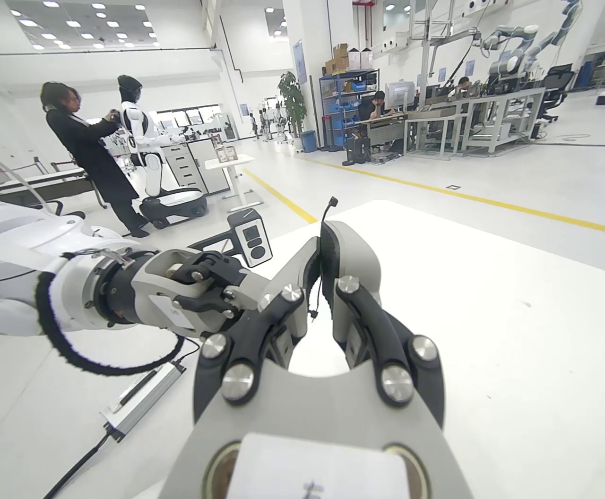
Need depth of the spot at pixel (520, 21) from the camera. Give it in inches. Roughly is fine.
About 146 inches from the camera.

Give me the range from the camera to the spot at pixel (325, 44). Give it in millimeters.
Its depth is about 4522 millimeters.

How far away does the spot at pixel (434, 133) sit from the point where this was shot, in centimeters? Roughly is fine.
I'd say 400 centimeters.

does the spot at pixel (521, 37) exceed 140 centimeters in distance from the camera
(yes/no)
yes

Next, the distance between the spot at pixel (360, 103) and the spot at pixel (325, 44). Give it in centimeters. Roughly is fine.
Somewhere around 156 centimeters.

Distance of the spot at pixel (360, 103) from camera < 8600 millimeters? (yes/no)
yes

